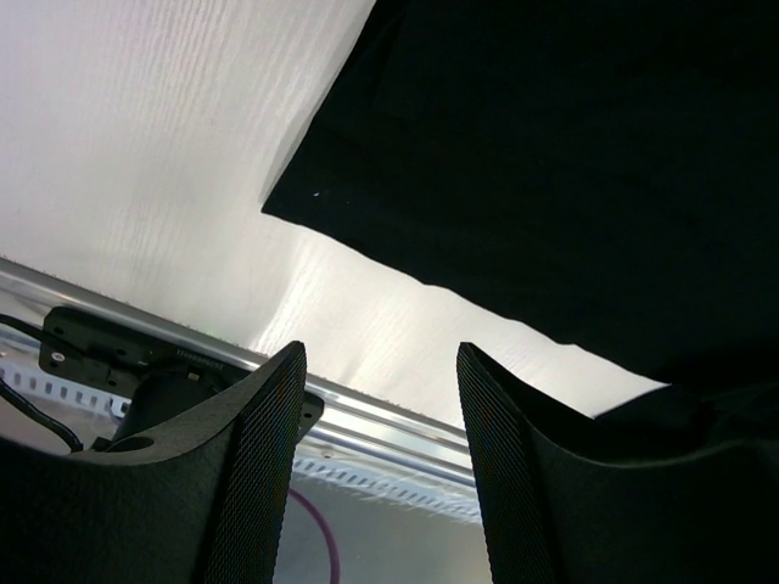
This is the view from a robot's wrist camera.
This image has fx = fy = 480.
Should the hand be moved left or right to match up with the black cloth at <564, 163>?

Should be right.

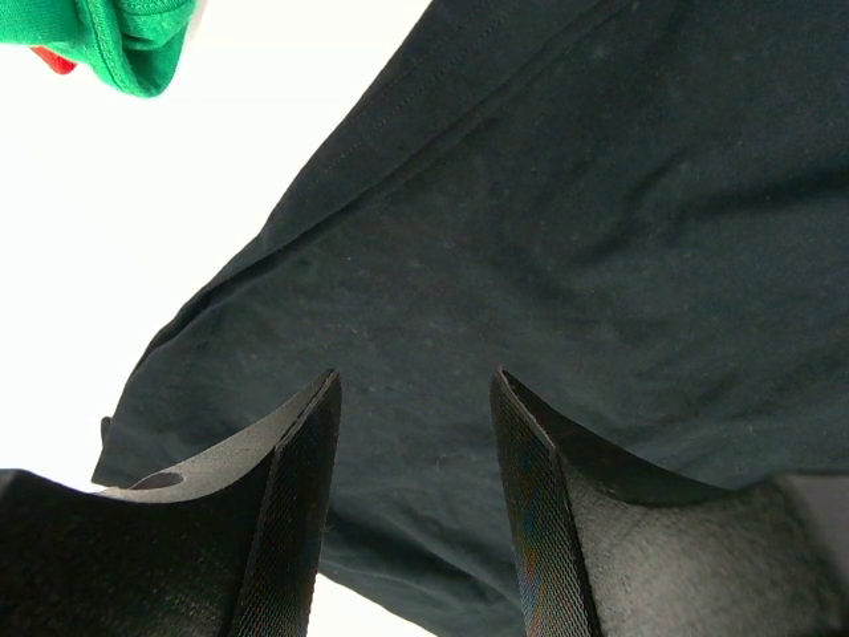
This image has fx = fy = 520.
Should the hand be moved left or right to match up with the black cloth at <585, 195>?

Should be right.

